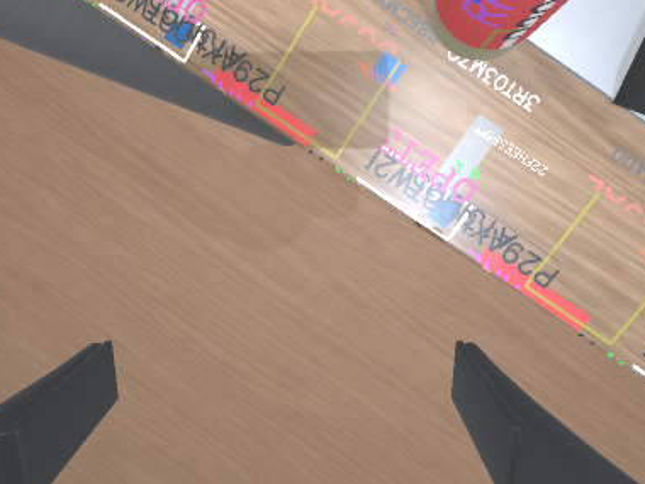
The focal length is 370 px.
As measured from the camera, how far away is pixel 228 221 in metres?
1.170

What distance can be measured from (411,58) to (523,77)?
0.054 m

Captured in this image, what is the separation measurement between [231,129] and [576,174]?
3.518 ft

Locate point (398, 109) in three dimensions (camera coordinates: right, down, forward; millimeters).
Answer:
(38, -66, 180)

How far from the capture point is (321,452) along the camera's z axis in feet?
4.126

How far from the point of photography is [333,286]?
3.804 ft

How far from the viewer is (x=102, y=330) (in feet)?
4.238

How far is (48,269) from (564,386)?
1.670m

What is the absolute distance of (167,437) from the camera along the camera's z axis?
1.325m

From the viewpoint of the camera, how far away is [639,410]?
43.28 inches

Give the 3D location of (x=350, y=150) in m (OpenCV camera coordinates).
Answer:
(0.014, -0.047, 0.186)

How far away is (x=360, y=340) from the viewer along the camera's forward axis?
117.7cm

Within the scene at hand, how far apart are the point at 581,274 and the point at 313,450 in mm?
1270

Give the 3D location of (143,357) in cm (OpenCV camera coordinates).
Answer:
(-59.3, 37.7, 128.8)

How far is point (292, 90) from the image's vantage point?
0.185 m

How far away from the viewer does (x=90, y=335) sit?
1301mm
